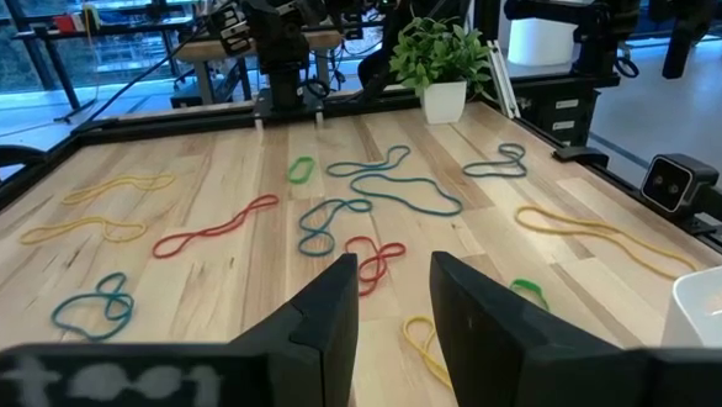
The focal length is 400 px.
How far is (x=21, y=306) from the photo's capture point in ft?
1.103

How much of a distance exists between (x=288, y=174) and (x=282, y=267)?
0.634ft

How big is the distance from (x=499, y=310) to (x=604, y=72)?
0.885m

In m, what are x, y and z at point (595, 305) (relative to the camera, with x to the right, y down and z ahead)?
(0.174, 0.075, 0.294)

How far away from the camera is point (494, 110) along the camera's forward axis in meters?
0.699

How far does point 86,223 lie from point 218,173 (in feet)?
0.538

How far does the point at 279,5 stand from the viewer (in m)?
0.522

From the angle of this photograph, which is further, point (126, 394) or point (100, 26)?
point (100, 26)

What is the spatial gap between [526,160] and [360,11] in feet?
1.018

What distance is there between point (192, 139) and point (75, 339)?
436 mm

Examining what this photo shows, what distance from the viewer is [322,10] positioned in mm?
512

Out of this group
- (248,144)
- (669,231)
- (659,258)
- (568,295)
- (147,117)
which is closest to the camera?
(568,295)

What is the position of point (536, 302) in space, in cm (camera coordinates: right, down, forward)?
(13.3, 7.5, 30.1)

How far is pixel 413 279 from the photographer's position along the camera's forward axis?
0.333 m

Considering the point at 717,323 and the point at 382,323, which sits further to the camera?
the point at 382,323

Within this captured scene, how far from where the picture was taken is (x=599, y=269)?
0.327 m

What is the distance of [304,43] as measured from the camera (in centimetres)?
64.4

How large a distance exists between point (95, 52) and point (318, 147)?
147.23 inches

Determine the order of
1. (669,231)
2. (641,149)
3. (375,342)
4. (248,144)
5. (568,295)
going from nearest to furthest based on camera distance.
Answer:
(375,342)
(568,295)
(669,231)
(248,144)
(641,149)

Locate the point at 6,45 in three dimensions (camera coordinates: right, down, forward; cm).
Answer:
(-296.2, -132.4, 330.0)

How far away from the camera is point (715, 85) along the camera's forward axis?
3.202 m

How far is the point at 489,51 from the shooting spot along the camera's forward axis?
678 millimetres

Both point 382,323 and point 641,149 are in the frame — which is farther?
point 641,149
